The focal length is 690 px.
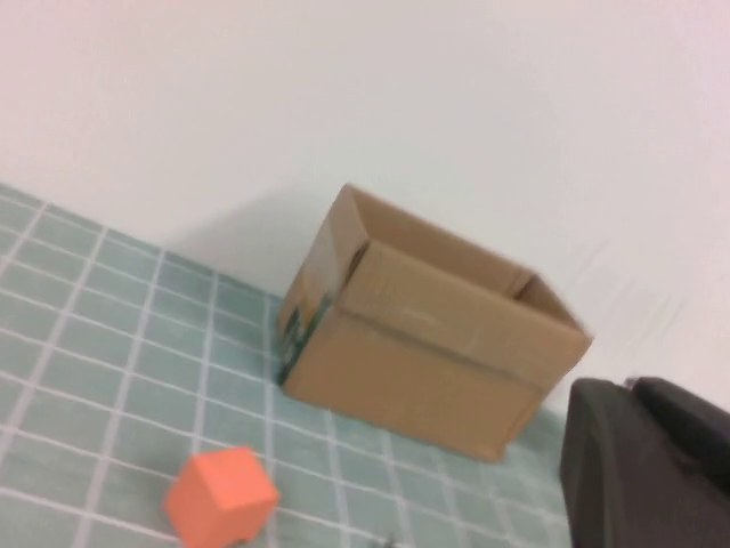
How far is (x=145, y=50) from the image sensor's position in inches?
20.94

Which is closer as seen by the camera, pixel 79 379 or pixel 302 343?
pixel 79 379

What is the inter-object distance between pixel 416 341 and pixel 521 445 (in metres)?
0.204

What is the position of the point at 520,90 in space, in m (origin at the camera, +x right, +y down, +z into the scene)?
(0.132, -0.165, 0.577)

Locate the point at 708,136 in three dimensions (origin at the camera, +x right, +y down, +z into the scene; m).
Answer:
(0.305, -0.134, 0.613)

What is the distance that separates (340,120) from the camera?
22.49 inches

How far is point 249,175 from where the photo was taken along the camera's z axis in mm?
583

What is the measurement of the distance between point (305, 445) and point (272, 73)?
0.951 ft

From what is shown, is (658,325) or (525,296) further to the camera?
(658,325)

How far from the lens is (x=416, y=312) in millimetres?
478

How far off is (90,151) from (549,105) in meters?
0.378

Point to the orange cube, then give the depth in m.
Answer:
(221, 498), 0.331 m

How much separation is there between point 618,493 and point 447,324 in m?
0.414

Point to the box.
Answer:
[422,343]

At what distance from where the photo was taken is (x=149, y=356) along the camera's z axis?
0.459 metres

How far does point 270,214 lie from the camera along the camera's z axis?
0.600 metres

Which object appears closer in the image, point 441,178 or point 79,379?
point 79,379

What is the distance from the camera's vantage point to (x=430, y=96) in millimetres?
571

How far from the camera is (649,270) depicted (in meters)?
0.667
